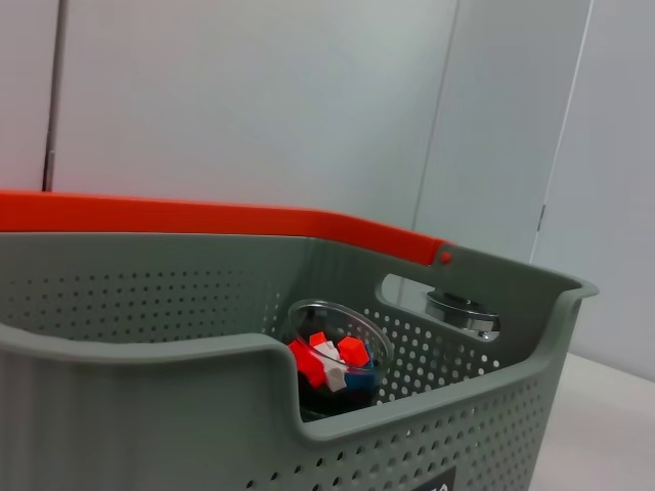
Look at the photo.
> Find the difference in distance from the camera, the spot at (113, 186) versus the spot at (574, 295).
8.5cm.
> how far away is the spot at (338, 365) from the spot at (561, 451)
33.5cm.
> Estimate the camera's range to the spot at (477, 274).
45.7cm.
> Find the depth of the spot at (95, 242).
40.7cm.
